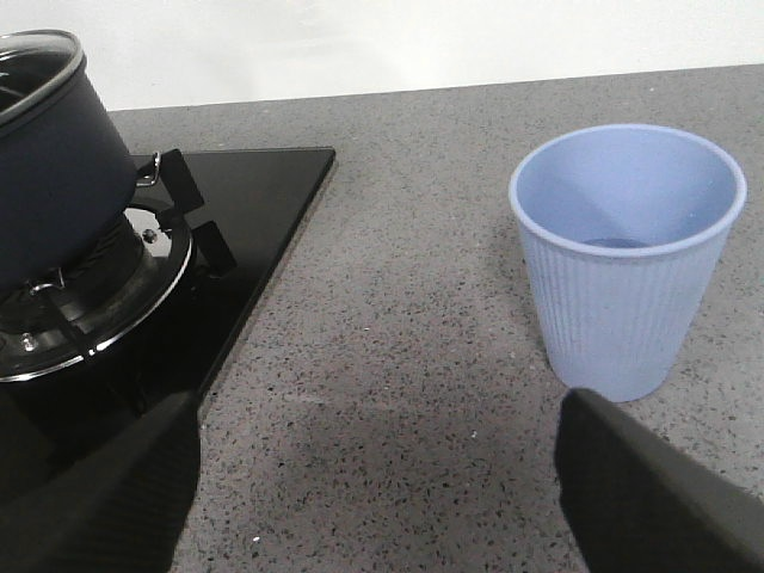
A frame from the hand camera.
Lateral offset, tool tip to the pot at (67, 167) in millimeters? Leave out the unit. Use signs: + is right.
-169

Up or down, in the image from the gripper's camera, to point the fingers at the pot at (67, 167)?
up

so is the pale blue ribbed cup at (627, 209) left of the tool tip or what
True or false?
False.

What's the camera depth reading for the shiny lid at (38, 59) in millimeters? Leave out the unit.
340

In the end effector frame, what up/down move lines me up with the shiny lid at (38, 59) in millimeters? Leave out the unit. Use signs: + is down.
-68

